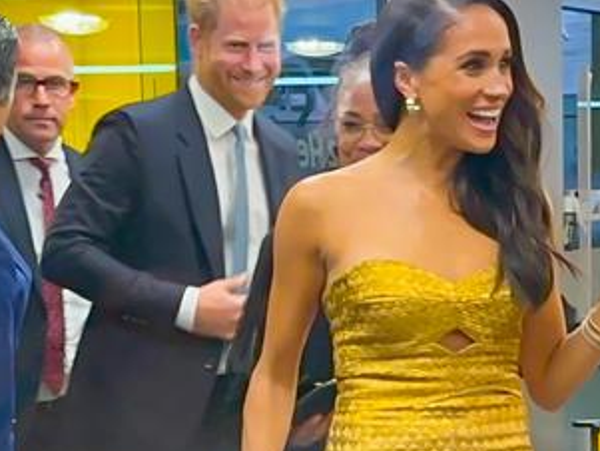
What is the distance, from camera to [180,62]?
4330 millimetres

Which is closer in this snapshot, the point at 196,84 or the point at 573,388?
the point at 573,388

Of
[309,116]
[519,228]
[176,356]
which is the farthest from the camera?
[309,116]

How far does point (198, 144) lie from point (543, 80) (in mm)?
4029

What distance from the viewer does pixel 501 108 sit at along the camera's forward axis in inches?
91.5

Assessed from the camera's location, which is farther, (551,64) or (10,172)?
(551,64)

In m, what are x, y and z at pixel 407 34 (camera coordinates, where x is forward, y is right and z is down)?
(2.34, 0.14, -0.24)

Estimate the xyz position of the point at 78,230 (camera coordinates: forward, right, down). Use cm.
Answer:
(304, -36, 1)

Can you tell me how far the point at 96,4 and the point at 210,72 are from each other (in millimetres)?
1298

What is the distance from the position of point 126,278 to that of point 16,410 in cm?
32

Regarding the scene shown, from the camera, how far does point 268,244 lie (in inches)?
98.4

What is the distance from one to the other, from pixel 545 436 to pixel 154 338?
123 centimetres

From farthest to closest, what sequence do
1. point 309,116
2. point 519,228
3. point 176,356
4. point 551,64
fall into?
1. point 551,64
2. point 309,116
3. point 176,356
4. point 519,228

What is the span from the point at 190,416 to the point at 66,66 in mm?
747

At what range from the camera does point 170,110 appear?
10.2 feet

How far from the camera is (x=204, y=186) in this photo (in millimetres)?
3090

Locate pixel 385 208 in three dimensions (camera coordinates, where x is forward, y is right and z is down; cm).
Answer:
(230, 11, -2)

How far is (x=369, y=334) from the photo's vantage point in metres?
2.27

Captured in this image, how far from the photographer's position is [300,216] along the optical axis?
7.68ft

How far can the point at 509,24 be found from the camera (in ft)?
7.71

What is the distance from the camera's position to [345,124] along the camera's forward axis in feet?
9.99

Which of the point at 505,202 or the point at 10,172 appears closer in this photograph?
the point at 505,202

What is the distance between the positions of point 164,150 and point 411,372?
0.94 meters
